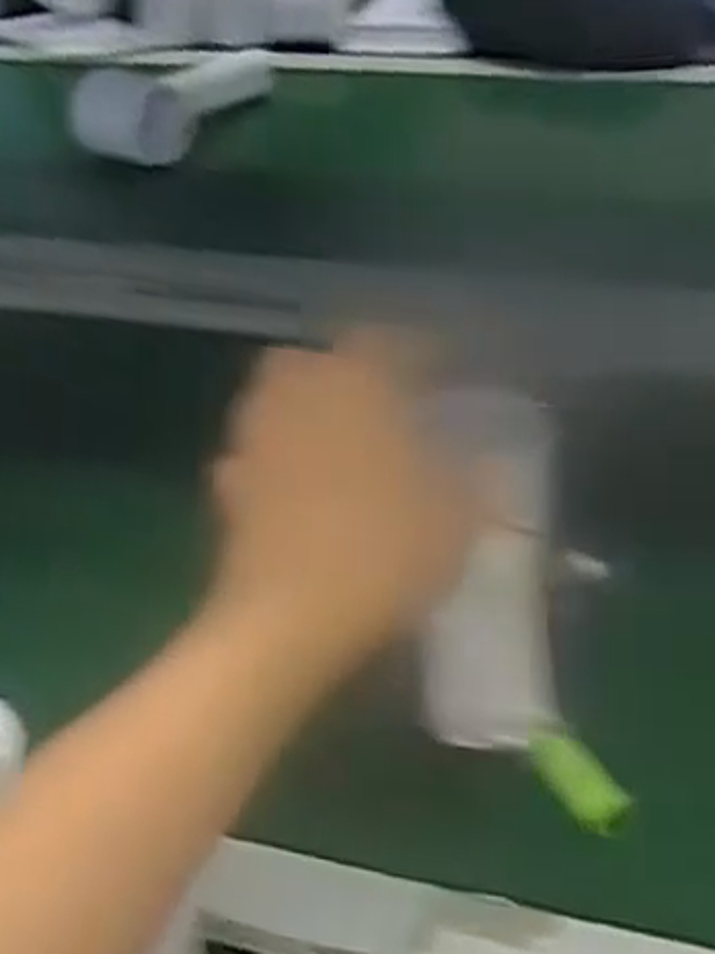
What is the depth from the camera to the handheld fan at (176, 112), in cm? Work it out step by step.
Edge pixels: (67, 112), (273, 86)
True span across the line of sight ≈ 14.5 cm
Span in the image = √((273 − 67)² + (112 − 86)²) = 208 px
Focal length ≈ 1360 px
Depth = focal length × true span / span in the image = 1360 × 14.5 / 208 = 94.8 cm
